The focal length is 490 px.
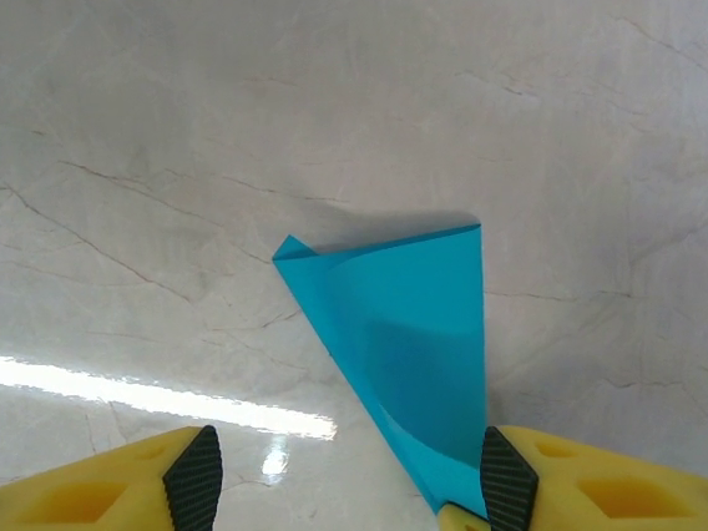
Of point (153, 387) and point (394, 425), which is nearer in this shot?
point (153, 387)

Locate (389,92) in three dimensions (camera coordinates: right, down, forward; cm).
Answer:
(1.2, -6.0, 17.0)

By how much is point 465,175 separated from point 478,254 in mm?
34

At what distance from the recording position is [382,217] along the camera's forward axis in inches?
7.13

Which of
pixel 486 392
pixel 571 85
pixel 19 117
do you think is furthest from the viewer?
pixel 486 392

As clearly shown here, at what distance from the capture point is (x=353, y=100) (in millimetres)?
165

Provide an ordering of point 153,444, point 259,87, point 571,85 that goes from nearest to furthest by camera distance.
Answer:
1. point 153,444
2. point 259,87
3. point 571,85

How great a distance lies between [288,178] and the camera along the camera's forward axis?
0.537 ft

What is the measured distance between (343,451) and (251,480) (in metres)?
0.039

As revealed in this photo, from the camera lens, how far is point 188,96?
145mm

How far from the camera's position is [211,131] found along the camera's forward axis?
15.0 centimetres

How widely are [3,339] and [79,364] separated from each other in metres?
0.022

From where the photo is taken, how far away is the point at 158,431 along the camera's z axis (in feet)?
0.550

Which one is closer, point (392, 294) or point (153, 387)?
point (153, 387)

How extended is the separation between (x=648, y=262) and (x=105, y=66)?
9.87 inches

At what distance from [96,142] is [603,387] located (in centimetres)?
25.8

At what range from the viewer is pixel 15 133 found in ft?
0.428

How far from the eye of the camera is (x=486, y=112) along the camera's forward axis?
0.187 m

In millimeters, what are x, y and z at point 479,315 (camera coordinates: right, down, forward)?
(54, 22, 210)

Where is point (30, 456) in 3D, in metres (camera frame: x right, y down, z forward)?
(-0.103, 0.061, 0.153)

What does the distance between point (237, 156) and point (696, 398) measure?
0.998 feet

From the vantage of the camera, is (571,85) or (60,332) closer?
(60,332)

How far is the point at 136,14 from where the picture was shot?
13.5 cm
